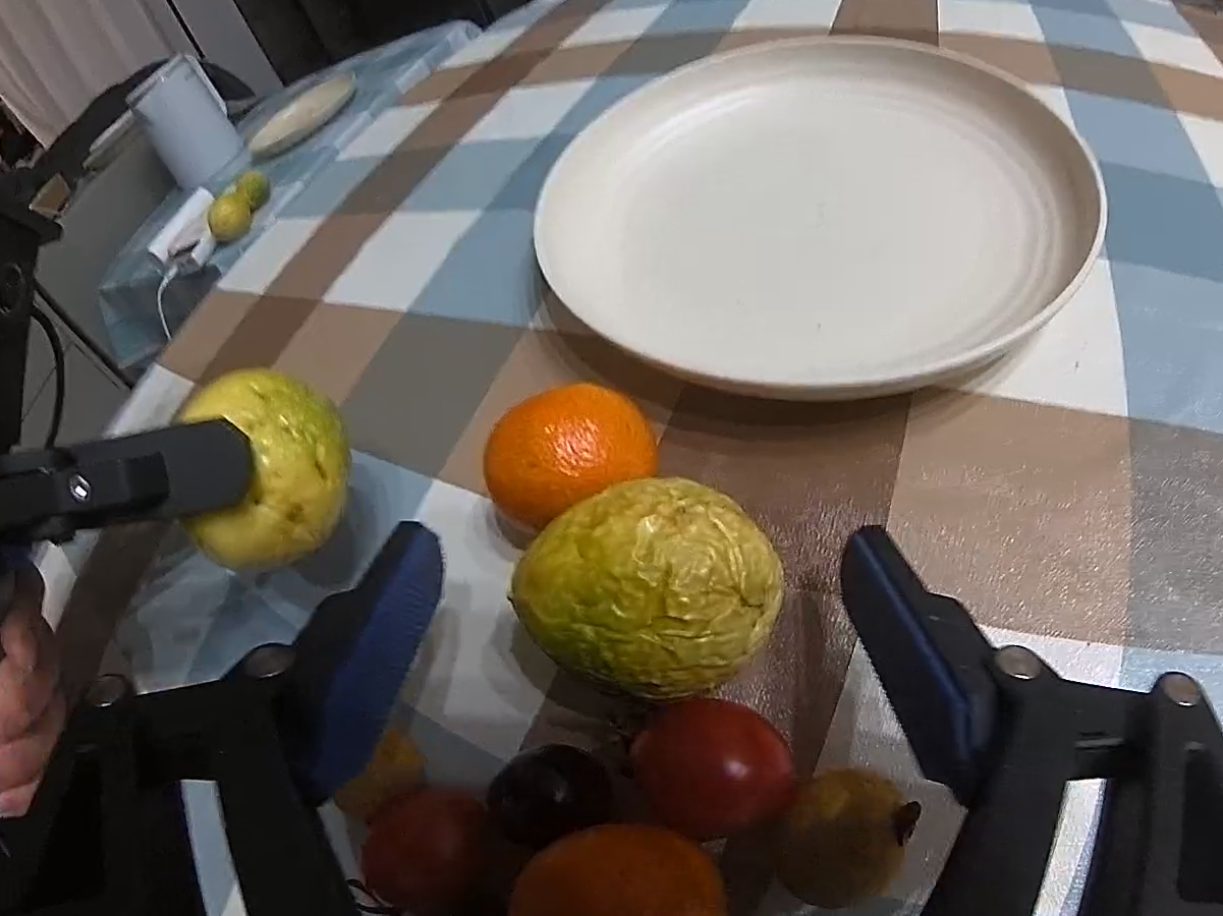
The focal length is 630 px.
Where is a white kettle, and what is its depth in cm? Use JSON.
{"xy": [183, 121], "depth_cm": 74.5}
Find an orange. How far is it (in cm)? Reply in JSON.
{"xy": [570, 452], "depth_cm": 13.4}
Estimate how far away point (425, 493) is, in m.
0.175
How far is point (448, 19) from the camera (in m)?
1.787
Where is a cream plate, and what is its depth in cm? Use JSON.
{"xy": [825, 213], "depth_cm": 19.6}
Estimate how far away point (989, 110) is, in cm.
19.3
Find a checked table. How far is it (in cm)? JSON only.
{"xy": [1171, 488], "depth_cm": 11.0}
